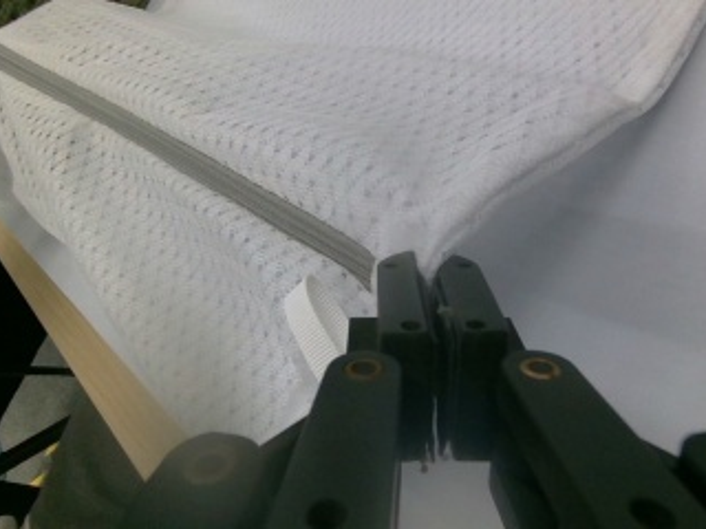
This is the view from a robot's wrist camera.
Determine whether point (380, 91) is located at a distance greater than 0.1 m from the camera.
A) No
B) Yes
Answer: B
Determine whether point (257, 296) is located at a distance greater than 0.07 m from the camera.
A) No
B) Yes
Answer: B
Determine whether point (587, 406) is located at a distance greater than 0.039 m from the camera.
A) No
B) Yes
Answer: B
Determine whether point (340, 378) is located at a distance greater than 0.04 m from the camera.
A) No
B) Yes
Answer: B
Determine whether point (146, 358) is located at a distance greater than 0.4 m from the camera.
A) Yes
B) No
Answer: B
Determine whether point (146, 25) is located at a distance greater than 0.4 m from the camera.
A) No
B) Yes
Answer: A
